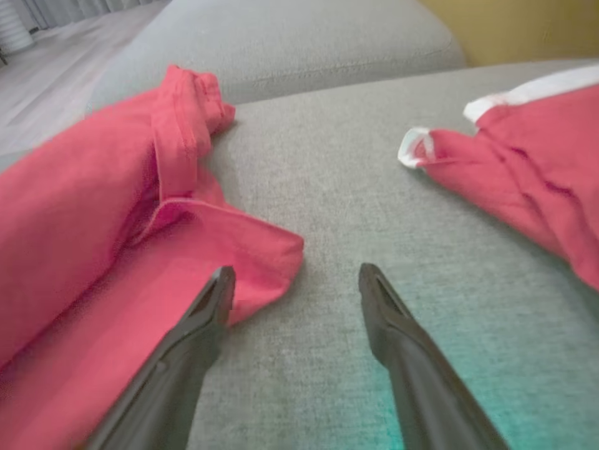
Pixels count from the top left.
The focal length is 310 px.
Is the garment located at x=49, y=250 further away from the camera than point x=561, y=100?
no
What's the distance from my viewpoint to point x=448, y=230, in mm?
129
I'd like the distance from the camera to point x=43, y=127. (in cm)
125.7
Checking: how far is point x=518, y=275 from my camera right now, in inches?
4.4
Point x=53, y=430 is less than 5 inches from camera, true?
yes
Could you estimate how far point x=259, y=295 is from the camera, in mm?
109
